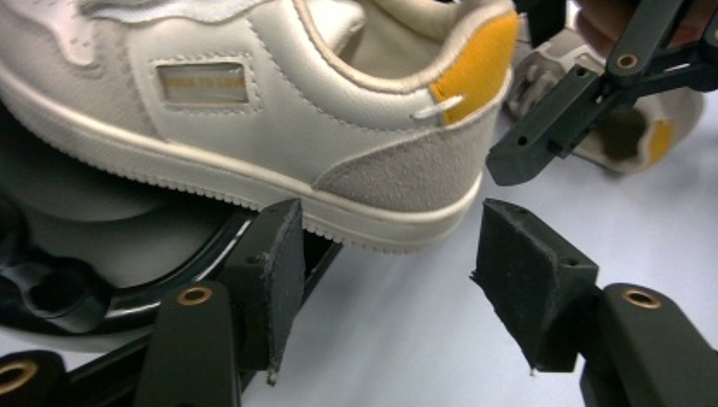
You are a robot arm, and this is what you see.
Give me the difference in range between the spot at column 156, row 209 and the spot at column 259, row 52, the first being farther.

4.4 centimeters

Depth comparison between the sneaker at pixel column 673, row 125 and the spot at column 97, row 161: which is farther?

the sneaker at pixel column 673, row 125

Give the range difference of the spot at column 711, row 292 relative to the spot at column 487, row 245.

11.6 centimeters

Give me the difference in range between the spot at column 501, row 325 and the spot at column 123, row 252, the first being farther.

8.9 centimeters

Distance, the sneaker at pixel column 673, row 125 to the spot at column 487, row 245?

21.9 centimeters

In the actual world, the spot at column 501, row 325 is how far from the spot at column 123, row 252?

18.7 centimeters

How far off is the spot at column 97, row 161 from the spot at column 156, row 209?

2.5 centimeters

